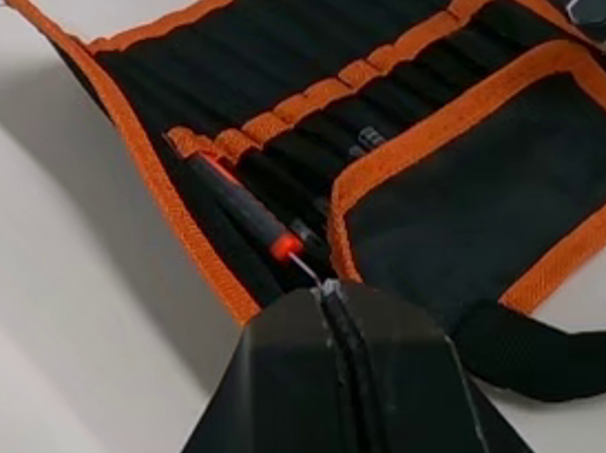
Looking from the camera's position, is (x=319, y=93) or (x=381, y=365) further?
(x=319, y=93)

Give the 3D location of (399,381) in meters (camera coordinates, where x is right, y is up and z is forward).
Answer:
(0.008, -0.012, 0.071)

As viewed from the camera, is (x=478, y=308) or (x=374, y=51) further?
(x=374, y=51)

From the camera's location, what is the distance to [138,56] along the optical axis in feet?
0.966

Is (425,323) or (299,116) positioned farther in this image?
(299,116)

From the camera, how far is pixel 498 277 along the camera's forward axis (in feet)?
0.803

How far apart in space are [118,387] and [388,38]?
0.537ft

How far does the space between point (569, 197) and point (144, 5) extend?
167mm

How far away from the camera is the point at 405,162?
0.872 ft

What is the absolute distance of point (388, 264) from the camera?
0.794 ft

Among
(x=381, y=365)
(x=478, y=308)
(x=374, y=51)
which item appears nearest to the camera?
(x=381, y=365)

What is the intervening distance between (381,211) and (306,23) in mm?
94

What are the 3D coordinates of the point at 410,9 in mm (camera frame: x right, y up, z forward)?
(39, 79, 321)

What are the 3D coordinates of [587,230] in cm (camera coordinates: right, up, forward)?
(8.3, -0.1, 26.1)

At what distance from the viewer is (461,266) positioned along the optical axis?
0.245 meters

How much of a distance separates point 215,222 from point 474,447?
0.545 ft

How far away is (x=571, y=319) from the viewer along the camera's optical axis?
0.238 meters

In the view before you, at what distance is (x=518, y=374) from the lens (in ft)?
0.732

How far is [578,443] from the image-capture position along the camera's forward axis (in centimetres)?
21.2

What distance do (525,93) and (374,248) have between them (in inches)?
3.49

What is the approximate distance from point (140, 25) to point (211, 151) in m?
0.084

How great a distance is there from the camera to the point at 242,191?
23.7 centimetres

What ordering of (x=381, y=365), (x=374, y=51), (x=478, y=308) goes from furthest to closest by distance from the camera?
(x=374, y=51)
(x=478, y=308)
(x=381, y=365)
